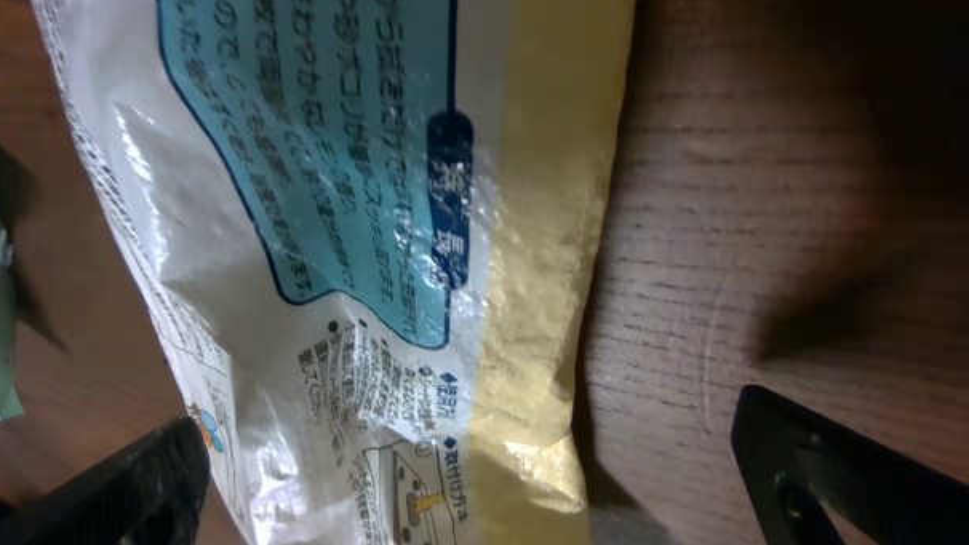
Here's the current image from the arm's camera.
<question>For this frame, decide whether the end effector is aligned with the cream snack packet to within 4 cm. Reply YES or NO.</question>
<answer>NO</answer>
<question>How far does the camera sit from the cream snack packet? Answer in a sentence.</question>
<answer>The cream snack packet sits 7.1 cm from the camera.</answer>
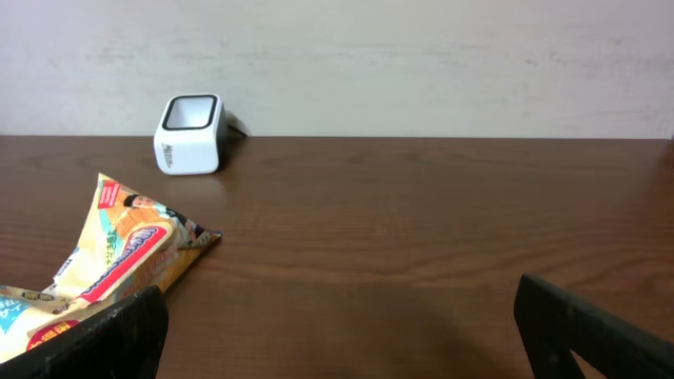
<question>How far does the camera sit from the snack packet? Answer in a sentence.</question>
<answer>The snack packet sits 28.8 cm from the camera.</answer>
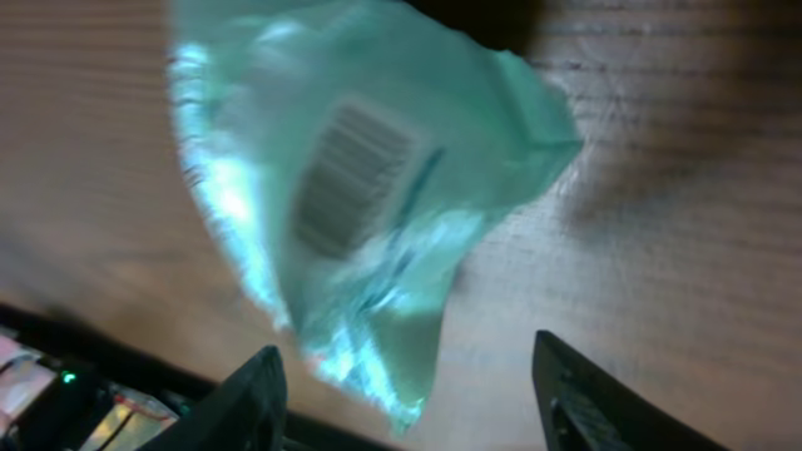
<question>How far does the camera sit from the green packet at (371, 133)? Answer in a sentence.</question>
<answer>The green packet sits 5.6 cm from the camera.</answer>
